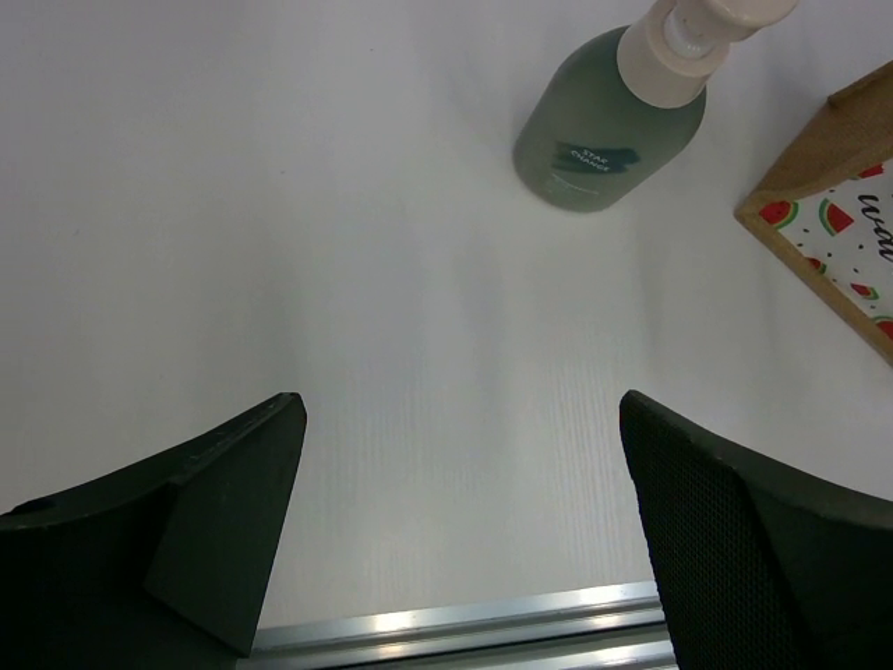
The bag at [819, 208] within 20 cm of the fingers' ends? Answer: Nope.
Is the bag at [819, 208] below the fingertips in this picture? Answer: Nope.
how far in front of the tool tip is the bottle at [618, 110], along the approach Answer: 18.4 cm.
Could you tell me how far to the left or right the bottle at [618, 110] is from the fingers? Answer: Right 8.1 cm.
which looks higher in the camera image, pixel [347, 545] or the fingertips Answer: The fingertips.
